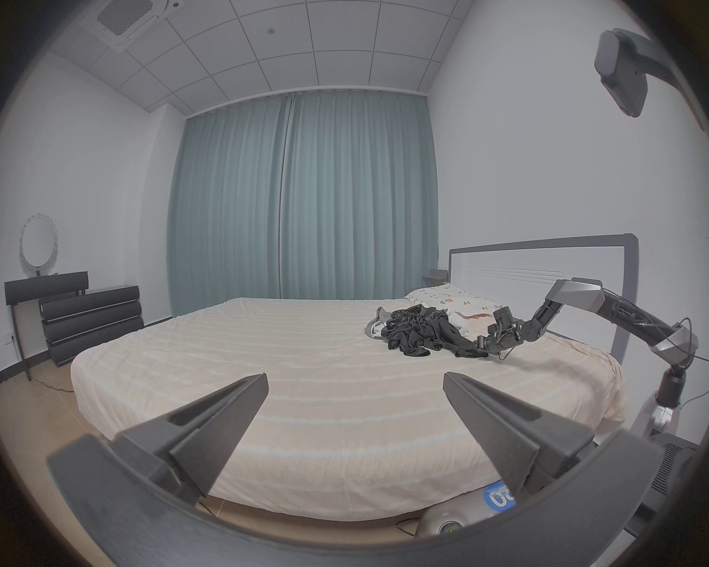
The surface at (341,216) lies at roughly 191.1 centimeters from the camera.
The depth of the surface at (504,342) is 47.4 centimeters.
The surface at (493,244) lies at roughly 108.0 centimeters from the camera.
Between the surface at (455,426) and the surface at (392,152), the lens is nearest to the surface at (455,426).
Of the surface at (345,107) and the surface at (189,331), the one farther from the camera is the surface at (345,107).
